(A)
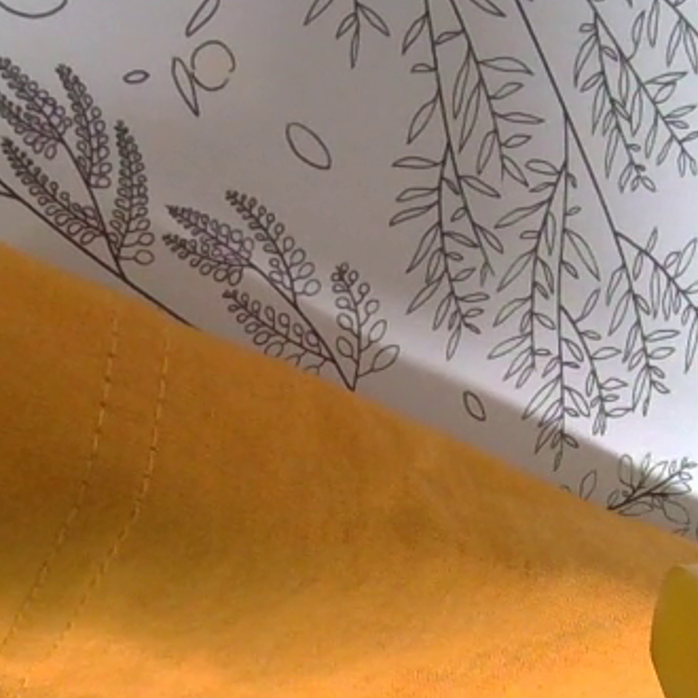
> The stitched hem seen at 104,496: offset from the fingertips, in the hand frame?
Your fingertips get to the stitched hem seen at 104,496 if you move the hand 1.8 centimeters to the left, 1.7 centimeters up and 0.1 centimeters back.
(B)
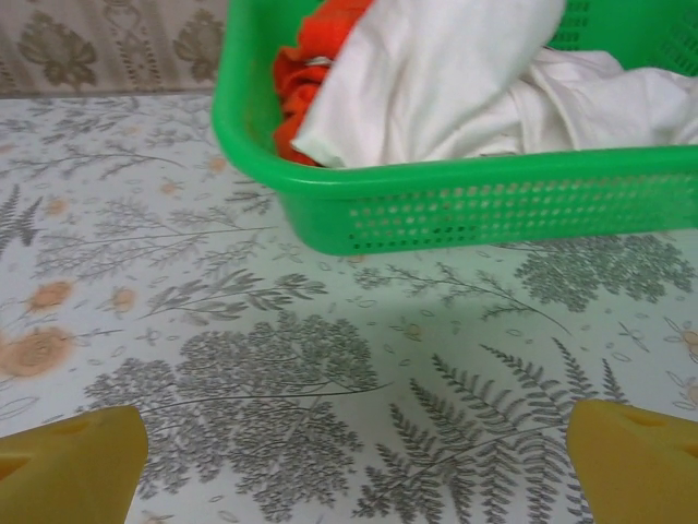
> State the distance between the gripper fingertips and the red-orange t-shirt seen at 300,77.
Measured from the fingertips, the red-orange t-shirt seen at 300,77 is 24.6 centimeters away.
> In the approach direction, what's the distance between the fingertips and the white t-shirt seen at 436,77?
Measured along the approach axis, the fingertips are short of the white t-shirt seen at 436,77 by 17.5 centimeters.
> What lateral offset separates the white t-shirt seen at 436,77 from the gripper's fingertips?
The lateral offset of the white t-shirt seen at 436,77 from the gripper fingertips is 4.5 centimeters to the right.
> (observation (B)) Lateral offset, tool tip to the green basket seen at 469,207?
Lining my fingers up with the green basket seen at 469,207 takes a sideways move of 6.4 centimeters to the right.
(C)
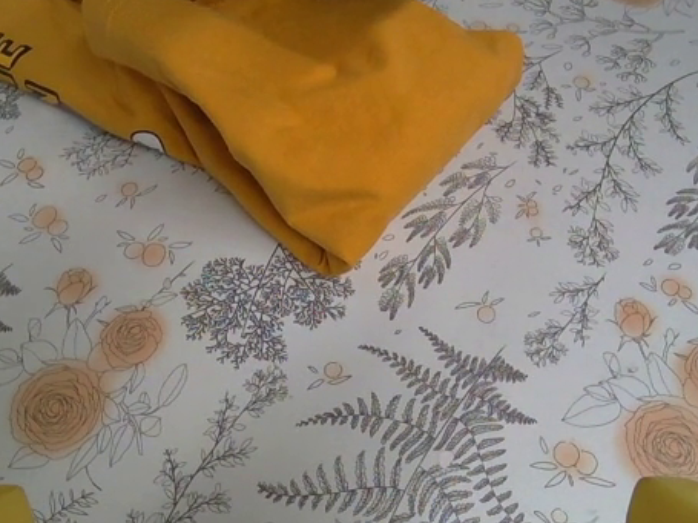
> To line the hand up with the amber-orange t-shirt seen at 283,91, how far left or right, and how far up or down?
The horizontal and vertical correction to target the amber-orange t-shirt seen at 283,91 is 1.8 centimeters to the left and 3.6 centimeters up.
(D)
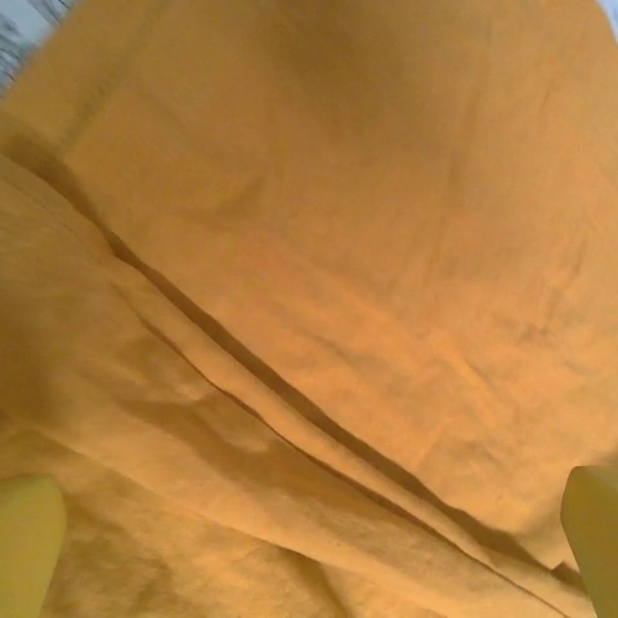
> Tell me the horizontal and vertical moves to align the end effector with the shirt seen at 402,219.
Depth aside, aligning with the shirt seen at 402,219 needs a move of 3.4 centimeters to the right and 2.1 centimeters up.
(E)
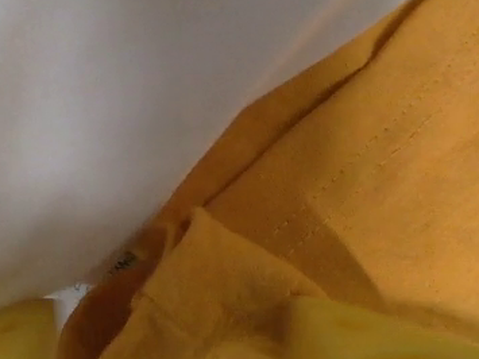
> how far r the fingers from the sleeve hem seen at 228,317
Right now, the sleeve hem seen at 228,317 is 1.2 centimeters from the gripper tips.
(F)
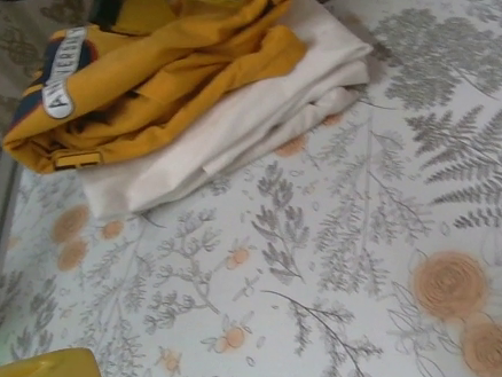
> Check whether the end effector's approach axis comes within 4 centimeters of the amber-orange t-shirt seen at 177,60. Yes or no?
no
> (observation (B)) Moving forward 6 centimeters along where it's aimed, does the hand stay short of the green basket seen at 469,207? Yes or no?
yes
